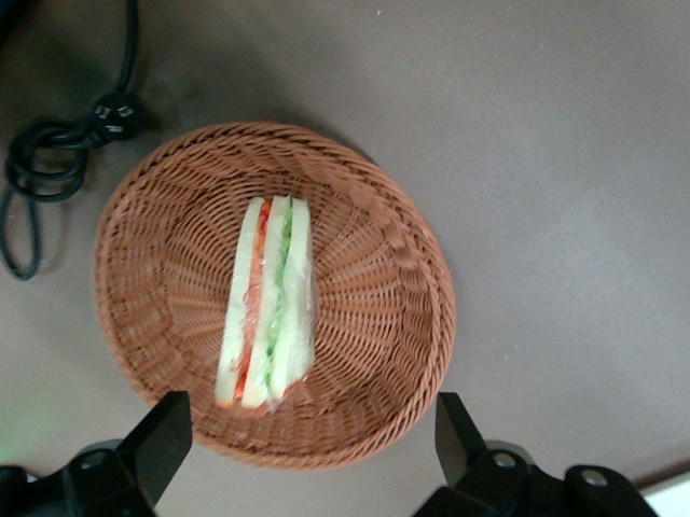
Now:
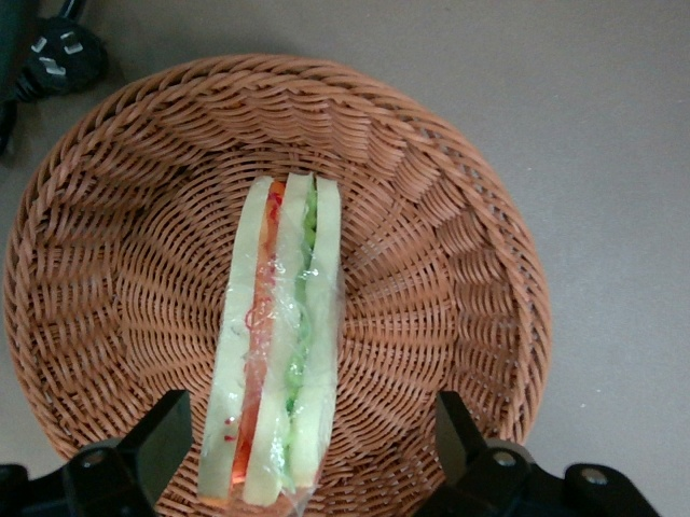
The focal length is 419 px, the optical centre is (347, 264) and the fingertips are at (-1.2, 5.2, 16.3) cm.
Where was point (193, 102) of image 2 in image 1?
[206, 153]
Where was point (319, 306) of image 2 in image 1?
[291, 288]
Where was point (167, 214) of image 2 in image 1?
[195, 223]
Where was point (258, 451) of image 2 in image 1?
[250, 377]
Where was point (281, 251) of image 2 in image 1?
[267, 252]
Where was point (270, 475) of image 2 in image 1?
[257, 390]
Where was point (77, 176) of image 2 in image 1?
[134, 202]
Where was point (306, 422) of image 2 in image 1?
[279, 361]
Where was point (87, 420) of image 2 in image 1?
[148, 366]
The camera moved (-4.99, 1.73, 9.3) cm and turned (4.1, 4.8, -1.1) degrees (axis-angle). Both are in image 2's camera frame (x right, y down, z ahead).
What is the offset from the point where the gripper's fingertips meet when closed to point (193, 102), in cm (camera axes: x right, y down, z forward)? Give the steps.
In image 1: (206, 153)
Lens distortion: small
Corrected for the turn = (206, 153) rotated by (-4.1, -4.8, 1.1) degrees = (170, 178)
Disparity in y = 178 - 102 = 76 px
Pixels from centre = 178 - 264 = -86 px
Depth = (focal length · move down - pixels from centre · move ahead) / disparity = (419 · 1.73 - (-86) · 9.3) / 76 = (724.87 - (-799.8)) / 76 = 1524.67 / 76 = 20.1 cm
Right of the camera = (x - centre x) · depth / focal length = (193 - 347) · 20.1 / 419 = -7.4 cm
Down from the camera = (y - centre y) · depth / focal length = (102 - 264) · 20.1 / 419 = -7.8 cm
Offset = (right, down, depth) - fingertips = (-7.4, -7.8, 20.1) - (-1.2, 5.2, 16.3) = (-6.2, -13.0, 3.8) cm
Between the fingers? no
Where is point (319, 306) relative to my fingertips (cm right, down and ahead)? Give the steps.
In image 1: (291, 288)
Lens distortion: small
Corrected for the turn = (291, 288) rotated by (-4.1, -4.8, 1.1) degrees = (254, 317)
Disparity in x = 254 - 319 = -65 px
Pixels from centre = 254 - 347 = -93 px
Depth = (focal length · move right - pixels from centre · move ahead) / disparity = (419 · (-4.99) - (-93) · 9.3) / (-65) = (-2090.81 - (-864.9)) / (-65) = -1225.91 / (-65) = 18.9 cm
Right of the camera = (x - centre x) · depth / focal length = (319 - 347) · 18.9 / 419 = -1.3 cm
Down from the camera = (y - centre y) · depth / focal length = (306 - 264) · 18.9 / 419 = 1.9 cm
Offset = (right, down, depth) - fingertips = (-1.3, 1.9, 18.9) - (-1.2, 5.2, 16.3) = (-0.1, -3.3, 2.6) cm
Between the fingers? no
